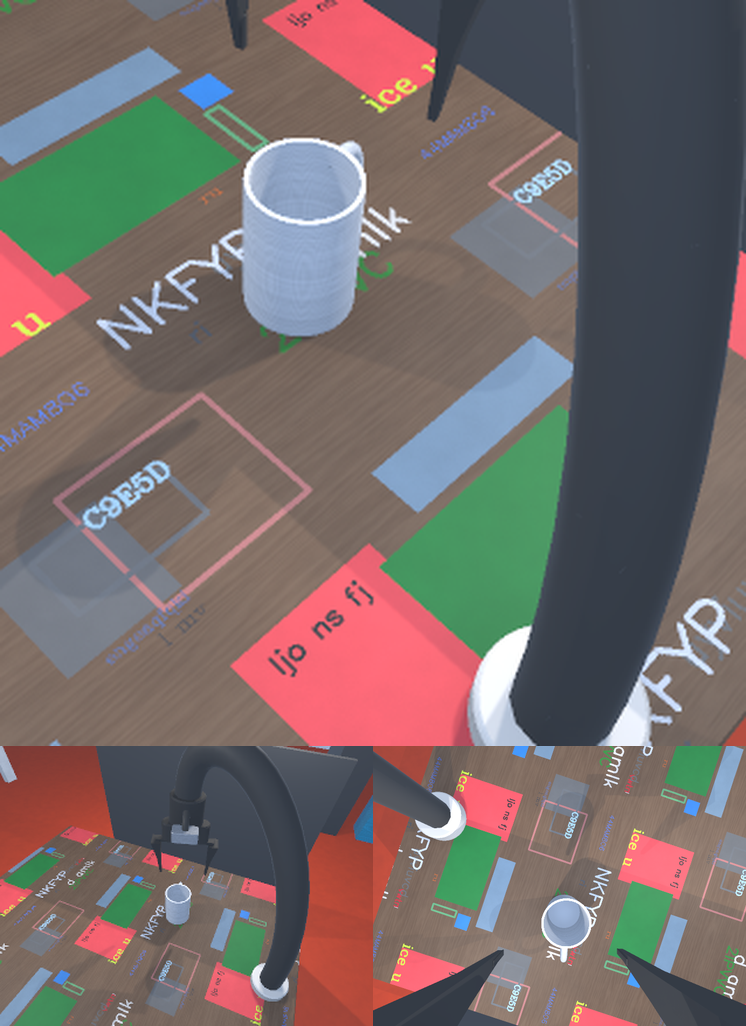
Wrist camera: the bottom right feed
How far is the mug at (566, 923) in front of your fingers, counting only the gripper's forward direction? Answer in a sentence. The fingertips would draw even with the mug at (566, 923) after a forward move of 16 centimetres.
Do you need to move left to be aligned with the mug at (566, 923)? No
